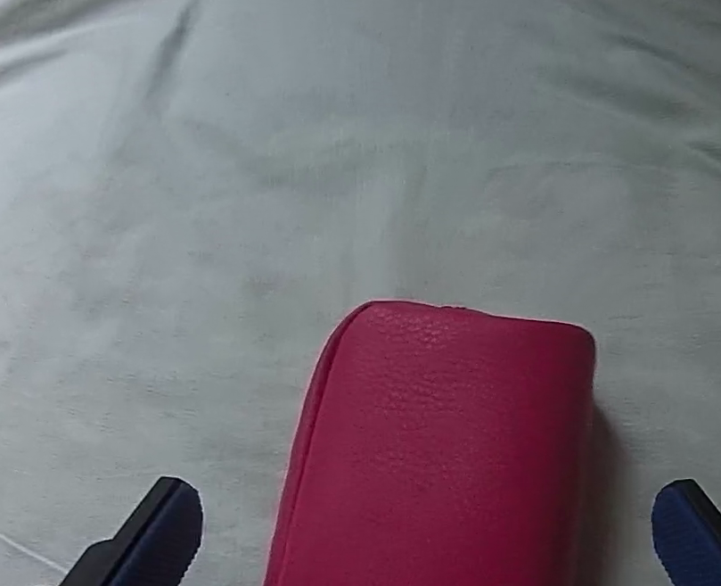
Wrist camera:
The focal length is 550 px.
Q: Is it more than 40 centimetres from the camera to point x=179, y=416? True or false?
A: False.
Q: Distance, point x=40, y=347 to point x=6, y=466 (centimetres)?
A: 5.0 centimetres.
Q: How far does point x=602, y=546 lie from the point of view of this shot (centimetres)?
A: 11.7 centimetres.
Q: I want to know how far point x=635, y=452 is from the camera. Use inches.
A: 5.0 inches.
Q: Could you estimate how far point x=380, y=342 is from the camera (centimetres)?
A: 12.0 centimetres.
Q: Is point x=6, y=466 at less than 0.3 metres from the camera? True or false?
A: True.
